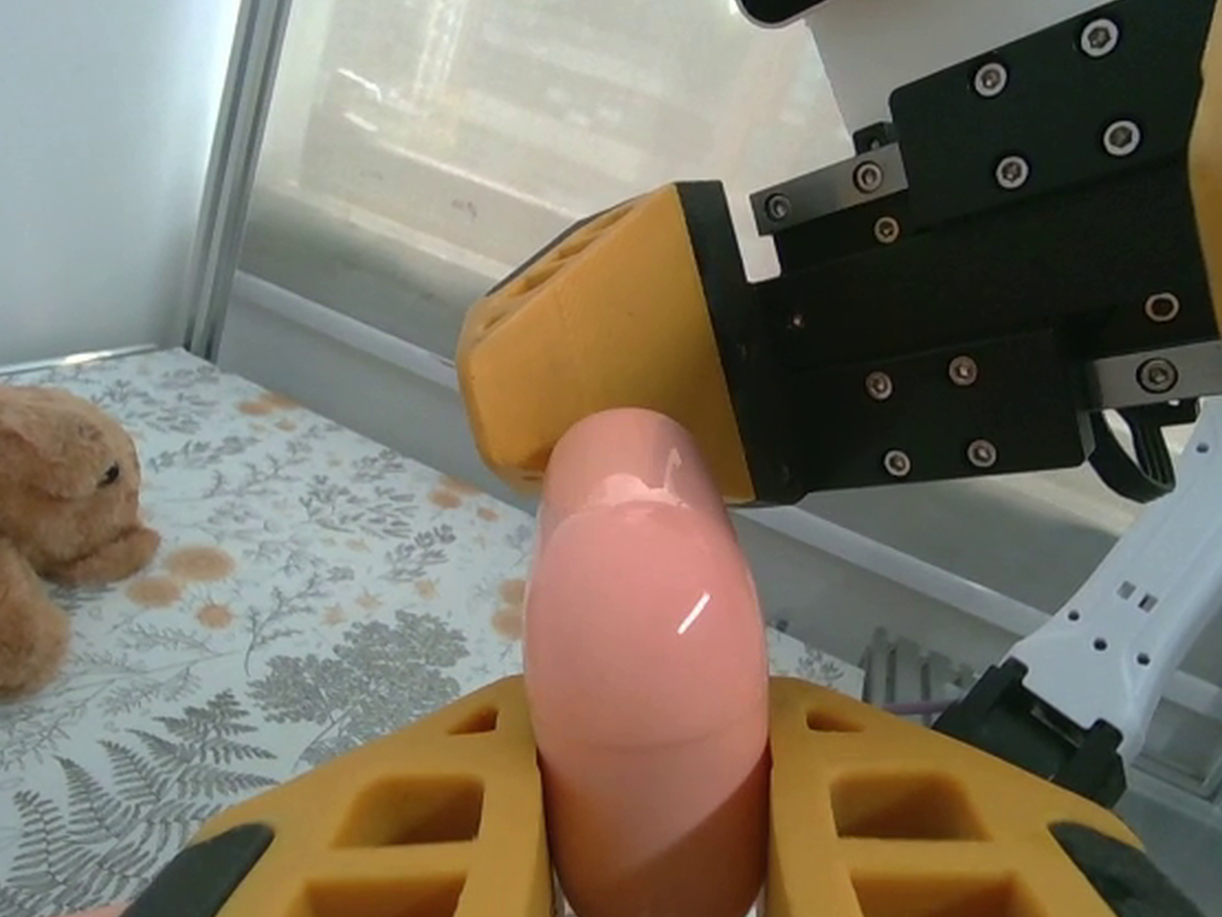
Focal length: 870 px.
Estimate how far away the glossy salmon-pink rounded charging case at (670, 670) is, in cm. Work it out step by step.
Actual size: about 2.0 cm
Edges: (526, 673), (768, 668)
Size in the image = sqrt((768 - 526)^2 + (673 - 668)^2) = 242 px
Depth = focal length * actual size / size in the image = 870 * 2.0 / 242 = 7.2 cm
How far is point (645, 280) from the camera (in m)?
0.141
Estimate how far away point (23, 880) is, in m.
0.326
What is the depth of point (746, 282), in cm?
16.5
